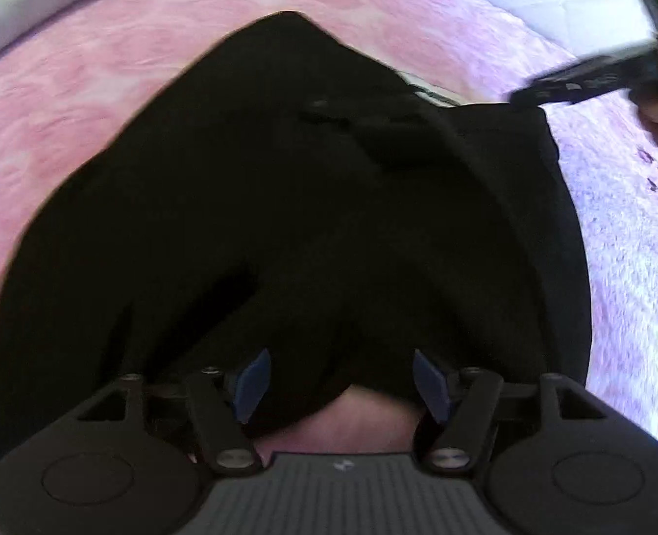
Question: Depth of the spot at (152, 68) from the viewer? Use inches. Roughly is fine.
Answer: about 12 inches

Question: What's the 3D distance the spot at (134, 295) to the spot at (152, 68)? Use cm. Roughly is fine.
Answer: about 26 centimetres

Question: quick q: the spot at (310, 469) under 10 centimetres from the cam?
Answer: yes

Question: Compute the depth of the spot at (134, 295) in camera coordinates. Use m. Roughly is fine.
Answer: about 0.21 metres

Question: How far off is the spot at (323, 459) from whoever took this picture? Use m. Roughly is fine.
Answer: about 0.06 metres

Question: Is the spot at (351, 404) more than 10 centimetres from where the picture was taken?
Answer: yes

